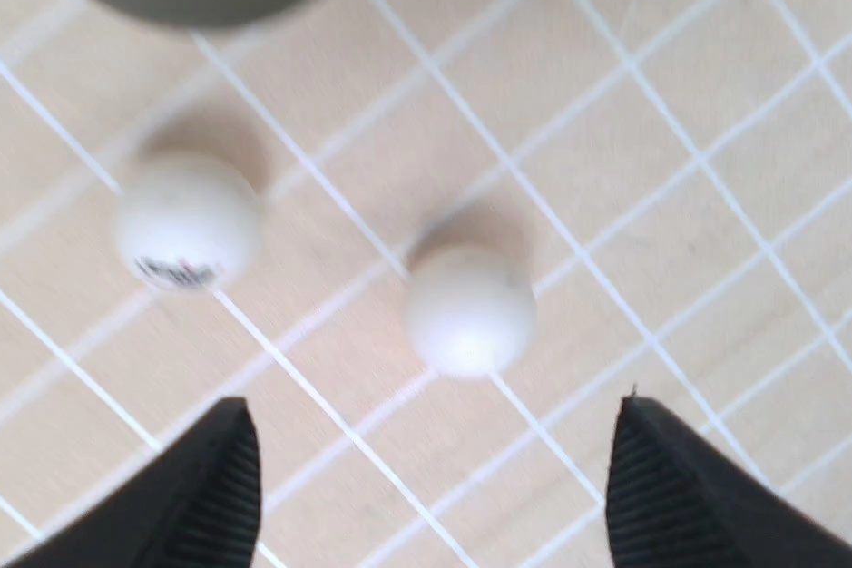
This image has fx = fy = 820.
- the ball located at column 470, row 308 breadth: 3.7 centimeters
